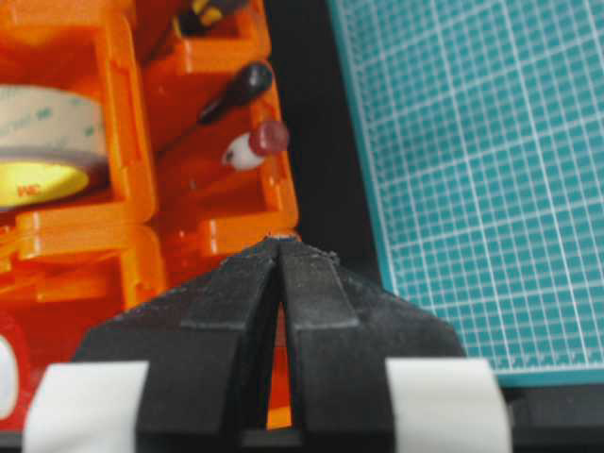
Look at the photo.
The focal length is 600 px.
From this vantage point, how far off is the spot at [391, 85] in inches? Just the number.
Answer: 19.1
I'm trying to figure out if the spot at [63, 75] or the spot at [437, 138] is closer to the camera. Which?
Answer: spot at [63, 75]
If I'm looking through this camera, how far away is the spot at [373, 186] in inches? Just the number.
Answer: 19.5
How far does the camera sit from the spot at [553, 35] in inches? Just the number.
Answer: 15.8
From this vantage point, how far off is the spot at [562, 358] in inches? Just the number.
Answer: 15.4
